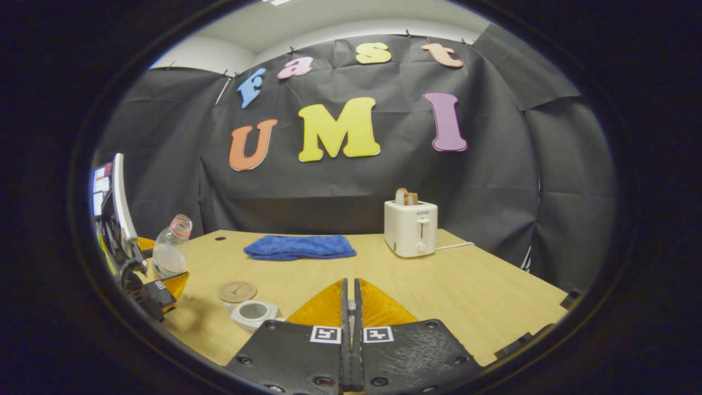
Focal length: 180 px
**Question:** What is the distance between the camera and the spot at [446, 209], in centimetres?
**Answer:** Roughly 63.4 centimetres

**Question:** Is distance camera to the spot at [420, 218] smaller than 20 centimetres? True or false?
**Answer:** False

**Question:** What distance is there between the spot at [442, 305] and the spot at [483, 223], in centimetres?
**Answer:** Roughly 51.0 centimetres

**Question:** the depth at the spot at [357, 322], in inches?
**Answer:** Roughly 3.0 inches

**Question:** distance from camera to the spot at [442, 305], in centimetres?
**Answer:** Roughly 21.9 centimetres

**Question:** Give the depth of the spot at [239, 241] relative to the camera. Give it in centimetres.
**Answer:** Roughly 61.8 centimetres

